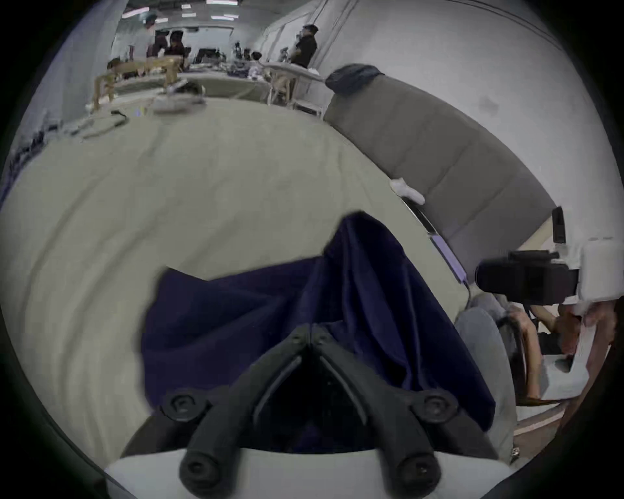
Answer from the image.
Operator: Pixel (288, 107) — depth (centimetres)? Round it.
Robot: about 124 cm
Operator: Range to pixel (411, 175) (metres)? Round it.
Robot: about 0.56 m
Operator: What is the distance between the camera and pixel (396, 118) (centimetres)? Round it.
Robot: about 55 cm
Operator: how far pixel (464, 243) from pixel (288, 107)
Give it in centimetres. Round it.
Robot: about 158 cm
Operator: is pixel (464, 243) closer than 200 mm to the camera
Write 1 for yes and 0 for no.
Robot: 0
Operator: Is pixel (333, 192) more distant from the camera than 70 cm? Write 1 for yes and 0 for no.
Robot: 0
